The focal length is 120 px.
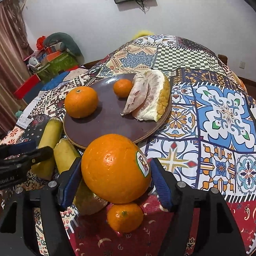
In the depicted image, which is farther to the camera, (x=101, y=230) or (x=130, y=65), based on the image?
(x=130, y=65)

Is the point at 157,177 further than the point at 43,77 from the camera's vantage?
No

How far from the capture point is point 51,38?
104.3 centimetres

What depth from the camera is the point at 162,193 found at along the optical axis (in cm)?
7.7

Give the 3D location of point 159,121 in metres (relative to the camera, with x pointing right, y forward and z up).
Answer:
(0.041, 0.159, 0.009)

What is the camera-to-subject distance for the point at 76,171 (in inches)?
3.54

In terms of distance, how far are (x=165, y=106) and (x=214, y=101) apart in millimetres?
101

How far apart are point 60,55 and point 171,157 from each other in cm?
169.9

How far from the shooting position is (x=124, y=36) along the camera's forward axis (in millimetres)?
1114

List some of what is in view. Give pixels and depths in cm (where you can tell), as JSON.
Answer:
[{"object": "dark brown plate", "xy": [103, 126], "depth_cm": 19.4}, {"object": "small mandarin", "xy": [123, 87], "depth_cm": 21.2}, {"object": "patchwork cloth", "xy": [222, 118]}, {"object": "big stickered orange", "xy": [115, 169], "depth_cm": 8.6}]

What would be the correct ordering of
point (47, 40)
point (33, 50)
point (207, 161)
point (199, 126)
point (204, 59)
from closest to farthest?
point (207, 161) → point (199, 126) → point (204, 59) → point (47, 40) → point (33, 50)

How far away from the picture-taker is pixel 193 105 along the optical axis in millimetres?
174

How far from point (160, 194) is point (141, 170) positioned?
0.025m

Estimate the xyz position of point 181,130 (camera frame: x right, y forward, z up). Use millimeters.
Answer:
(71, 153, -3)

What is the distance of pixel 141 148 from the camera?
0.151 m

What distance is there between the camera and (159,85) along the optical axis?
17.4 centimetres

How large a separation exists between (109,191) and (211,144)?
0.133 meters

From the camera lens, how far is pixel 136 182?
0.088 m
